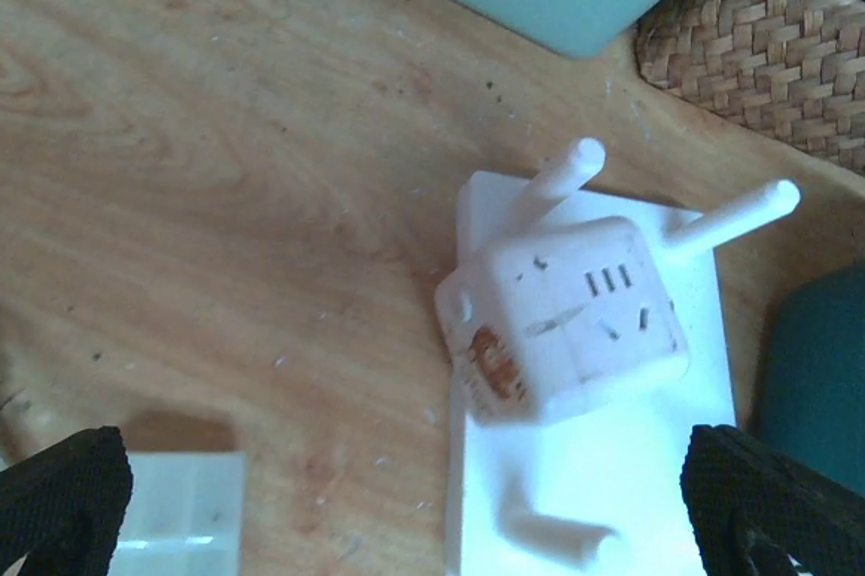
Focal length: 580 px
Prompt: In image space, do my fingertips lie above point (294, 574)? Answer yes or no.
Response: yes

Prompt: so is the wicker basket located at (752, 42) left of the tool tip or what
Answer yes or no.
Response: no

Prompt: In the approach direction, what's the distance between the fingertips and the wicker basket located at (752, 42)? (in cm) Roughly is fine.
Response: about 21 centimeters

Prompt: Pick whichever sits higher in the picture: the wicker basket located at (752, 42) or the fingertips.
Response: the wicker basket located at (752, 42)

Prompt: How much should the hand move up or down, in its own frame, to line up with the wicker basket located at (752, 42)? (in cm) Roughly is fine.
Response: 4 centimeters up

